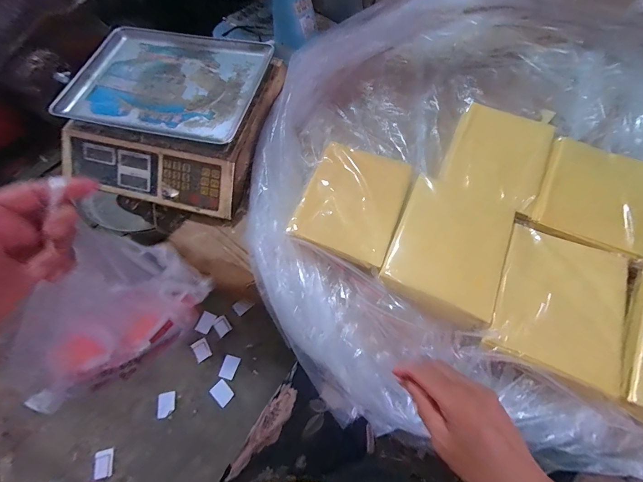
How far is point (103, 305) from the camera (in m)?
0.370
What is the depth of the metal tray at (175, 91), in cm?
58.7
